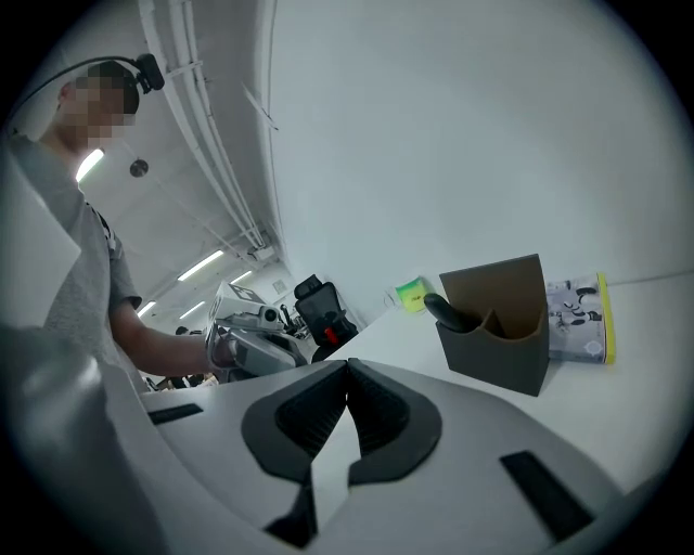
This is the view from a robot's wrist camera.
**Question:** Find the distance between pixel <346, 283> and the camera. Report lengths in millimetres.
**Answer:** 1290

**Question:** Distance from camera: which is greater, the rounded black remote control at <450, 312> or pixel <405, 384>?
**Answer:** rounded black remote control at <450, 312>

**Question:** Distance of pixel <468, 147> from camera < 89 millimeters?
**Answer:** No

**Question:** How far away from the viewer does pixel <460, 379> sit? Report lengths in millimetres.
**Answer:** 219

**Question:** How far away does pixel <452, 180> sit from the point where this was shot? Report lengths in millimetres.
**Answer:** 288

**Question:** Nearer to camera: pixel <307, 201>, or pixel <213, 314>?
**Answer:** pixel <213, 314>

